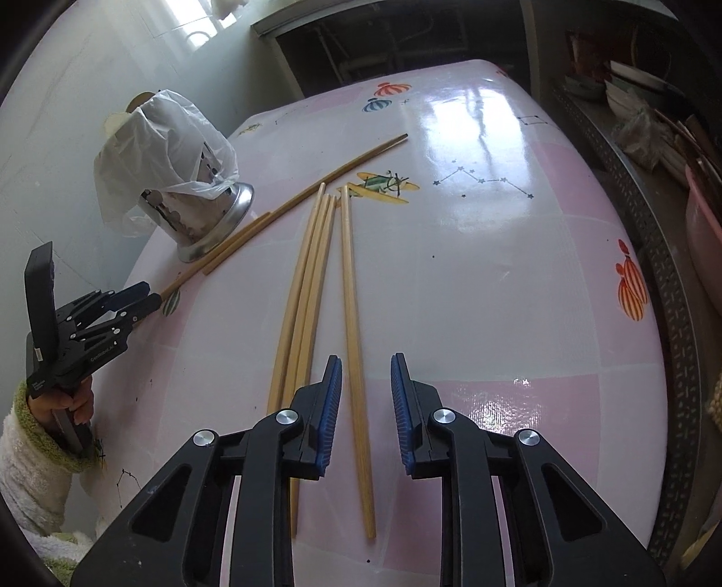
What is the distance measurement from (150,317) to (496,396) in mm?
325

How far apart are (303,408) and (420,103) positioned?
356mm

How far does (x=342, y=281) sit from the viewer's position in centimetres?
17.4

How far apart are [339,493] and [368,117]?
0.372 metres

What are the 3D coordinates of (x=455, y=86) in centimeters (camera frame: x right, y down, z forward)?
(12.2, -29.7, 29.3)

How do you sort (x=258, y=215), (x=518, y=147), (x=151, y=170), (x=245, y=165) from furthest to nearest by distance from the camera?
(x=245, y=165), (x=258, y=215), (x=518, y=147), (x=151, y=170)

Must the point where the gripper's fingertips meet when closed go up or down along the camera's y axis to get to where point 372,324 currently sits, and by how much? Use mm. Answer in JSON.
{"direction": "up", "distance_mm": 22}

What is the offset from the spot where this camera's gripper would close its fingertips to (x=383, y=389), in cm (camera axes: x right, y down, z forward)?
(0.6, 0.9, 0.2)

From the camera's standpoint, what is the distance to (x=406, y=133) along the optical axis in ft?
0.783

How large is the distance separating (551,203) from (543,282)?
0.067m

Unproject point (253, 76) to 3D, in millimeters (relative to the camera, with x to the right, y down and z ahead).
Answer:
(-445, -859, 751)

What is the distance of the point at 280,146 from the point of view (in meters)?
0.332

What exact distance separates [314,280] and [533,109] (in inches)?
11.94

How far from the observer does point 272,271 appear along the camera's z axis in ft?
0.655

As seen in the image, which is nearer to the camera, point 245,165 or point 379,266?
point 379,266

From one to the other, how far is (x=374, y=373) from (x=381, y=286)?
0.052 meters

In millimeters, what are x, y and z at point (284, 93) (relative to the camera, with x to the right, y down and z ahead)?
(-372, -904, 943)

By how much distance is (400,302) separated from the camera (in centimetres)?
15.3

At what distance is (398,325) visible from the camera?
147 mm

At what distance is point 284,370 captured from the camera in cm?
15.0

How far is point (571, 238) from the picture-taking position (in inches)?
5.30

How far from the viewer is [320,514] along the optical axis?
10.5 centimetres

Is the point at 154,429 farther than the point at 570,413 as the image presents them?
Yes

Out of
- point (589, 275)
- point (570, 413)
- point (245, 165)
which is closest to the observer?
point (570, 413)

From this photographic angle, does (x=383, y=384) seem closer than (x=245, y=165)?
Yes

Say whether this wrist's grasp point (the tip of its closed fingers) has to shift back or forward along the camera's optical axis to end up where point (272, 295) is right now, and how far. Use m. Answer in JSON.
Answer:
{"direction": "forward", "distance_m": 0.058}

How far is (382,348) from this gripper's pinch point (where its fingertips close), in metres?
0.018
